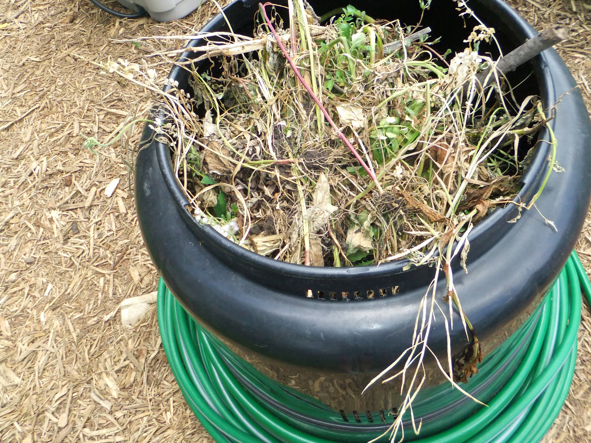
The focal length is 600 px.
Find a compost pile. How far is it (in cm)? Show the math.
Position in the image: (348, 136)
Opposite edges: (157, 131), (531, 139)
Span in pixels = sqrt((531 - 157)^2 + (139 - 131)^2) = 374 px
Physical span ≈ 60.6 cm
Depth = focal length * physical span / span in pixels = 600 * 60.6 / 374 = 97.2 cm
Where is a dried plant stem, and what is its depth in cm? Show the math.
Position in the image: (317, 101)
Opposite edges: (260, 5), (380, 191)
Span in pixels = sqrt((380 - 260)^2 + (191 - 5)^2) = 221 px
Physical span ≈ 32.8 cm
Depth = focal length * physical span / span in pixels = 600 * 32.8 / 221 = 89.0 cm
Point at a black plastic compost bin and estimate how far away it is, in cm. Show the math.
Position in the image: (375, 298)
Opposite edges: (231, 349), (556, 52)
Span in pixels = sqrt((556 - 231)^2 + (349 - 52)^2) = 440 px
Physical span ≈ 58.9 cm
Depth = focal length * physical span / span in pixels = 600 * 58.9 / 440 = 80.3 cm
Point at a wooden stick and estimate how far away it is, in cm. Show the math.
Position in the image: (522, 55)
Opposite edges: (466, 89), (564, 28)
Span in pixels = sqrt((564 - 466)^2 + (89 - 28)^2) = 115 px
Physical span ≈ 17.1 cm
Depth = focal length * physical span / span in pixels = 600 * 17.1 / 115 = 89.2 cm
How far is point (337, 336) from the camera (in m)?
0.752
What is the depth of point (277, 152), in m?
0.984
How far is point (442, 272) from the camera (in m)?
0.769
